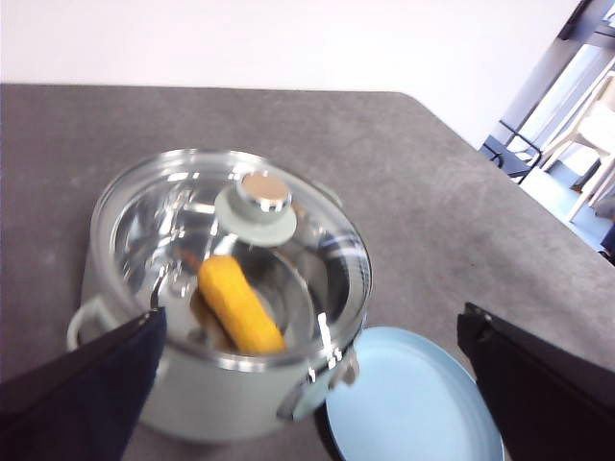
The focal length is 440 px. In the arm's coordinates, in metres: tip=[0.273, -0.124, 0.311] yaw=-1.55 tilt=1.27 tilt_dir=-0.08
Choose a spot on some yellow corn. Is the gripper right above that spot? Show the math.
Yellow corn: pixel (241, 303)
Where the gripper would land: below the image
Offset right in the image ≈ -0.003 m
Offset up in the image ≈ 0.187 m
Image right, in the arm's axes = (cos(yaw), sin(yaw)) = (cos(-1.55), sin(-1.55)) = (0.021, -1.000)
Image up, in the arm's axes = (-sin(yaw), cos(yaw)) = (1.000, 0.021)
Move = offset right × image right + offset up × image up = -0.003 × (0.021, -1.000) + 0.187 × (1.000, 0.021) = (0.187, 0.007) m
Target = tip + move = (0.273, -0.124) + (0.187, 0.007) = (0.460, -0.117) m
Length of the move = √(0.187² + 0.007²) = 0.187 m
Lined up (within 0.02 m)? 0.187 ≥ 0.02, so no
